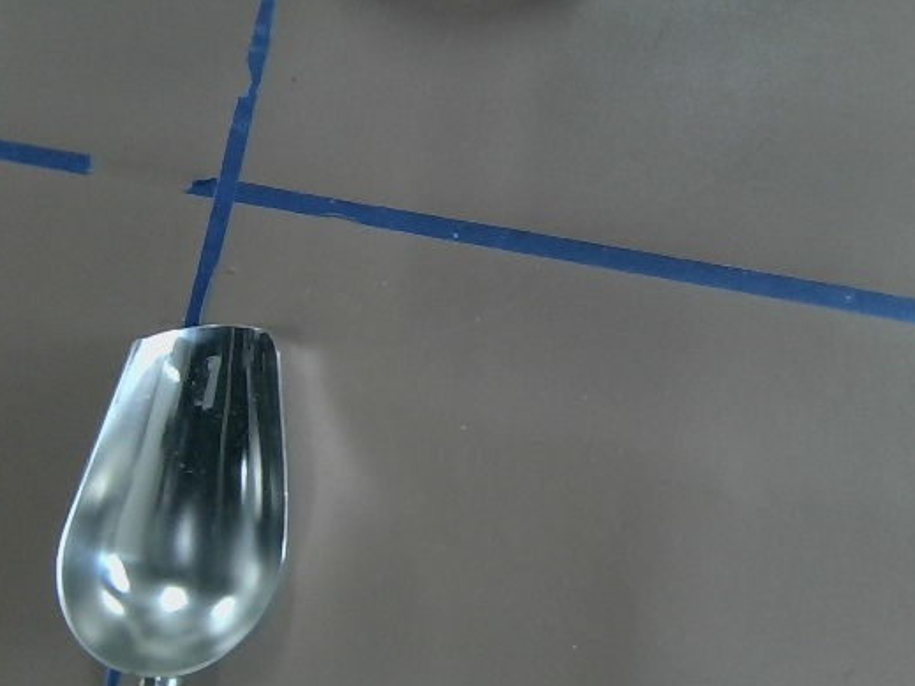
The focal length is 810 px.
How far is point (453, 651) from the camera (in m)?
0.353
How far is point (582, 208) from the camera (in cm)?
36.1
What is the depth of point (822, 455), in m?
0.339
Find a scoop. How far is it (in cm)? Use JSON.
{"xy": [173, 538], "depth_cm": 34.5}
